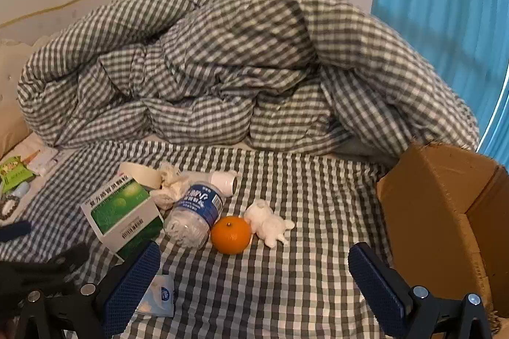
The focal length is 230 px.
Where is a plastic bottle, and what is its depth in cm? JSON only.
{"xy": [189, 224], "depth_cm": 28.5}
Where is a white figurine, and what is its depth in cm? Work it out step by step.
Position in the image: (268, 225)
Opposite edges: (247, 208), (286, 239)
Span in pixels = √((286 - 247)² + (239 - 208)²) = 50 px
Real span ≈ 7.1 cm
Depth = focal length × real span / span in pixels = 230 × 7.1 / 50 = 32.7 cm
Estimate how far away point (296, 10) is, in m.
0.308
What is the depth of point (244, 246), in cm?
29.8
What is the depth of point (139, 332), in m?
0.195
